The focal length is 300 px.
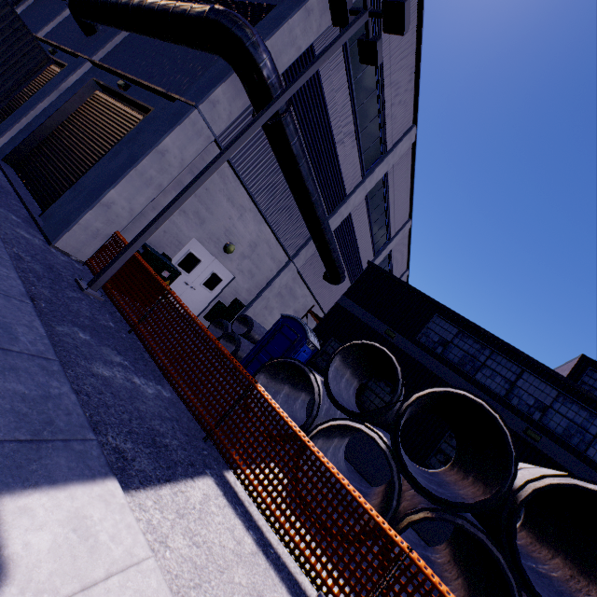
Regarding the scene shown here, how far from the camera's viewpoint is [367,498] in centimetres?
818

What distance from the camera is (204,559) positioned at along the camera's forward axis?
3.00m

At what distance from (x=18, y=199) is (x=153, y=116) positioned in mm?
4590

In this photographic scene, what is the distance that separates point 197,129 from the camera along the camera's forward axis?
26.8ft

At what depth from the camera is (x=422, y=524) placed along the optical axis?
10586mm

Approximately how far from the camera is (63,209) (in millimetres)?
7750

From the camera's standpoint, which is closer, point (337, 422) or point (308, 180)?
point (337, 422)

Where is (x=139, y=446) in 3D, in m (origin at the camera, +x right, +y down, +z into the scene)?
(-1.96, 1.82, 3.68)

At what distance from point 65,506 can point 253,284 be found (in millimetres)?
11923

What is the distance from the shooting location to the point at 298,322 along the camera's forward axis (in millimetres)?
11031

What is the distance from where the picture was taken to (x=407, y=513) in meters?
5.20

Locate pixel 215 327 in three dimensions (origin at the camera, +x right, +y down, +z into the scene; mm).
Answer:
(-3590, 1264, 12836)

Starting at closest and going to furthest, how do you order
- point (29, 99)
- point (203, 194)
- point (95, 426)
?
point (95, 426) < point (203, 194) < point (29, 99)

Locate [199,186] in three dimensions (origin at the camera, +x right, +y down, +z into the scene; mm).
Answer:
(-2373, -2684, 7129)

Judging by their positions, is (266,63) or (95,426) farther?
(266,63)

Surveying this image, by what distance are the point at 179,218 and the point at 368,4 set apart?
775 cm

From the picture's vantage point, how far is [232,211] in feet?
35.5

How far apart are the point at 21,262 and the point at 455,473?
10843 millimetres

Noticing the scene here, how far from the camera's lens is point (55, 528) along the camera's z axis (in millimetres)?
2088

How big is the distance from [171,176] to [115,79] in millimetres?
5764

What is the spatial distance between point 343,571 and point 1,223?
8792 mm

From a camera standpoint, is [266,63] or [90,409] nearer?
[90,409]

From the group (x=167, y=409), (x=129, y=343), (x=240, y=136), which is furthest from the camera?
(x=240, y=136)
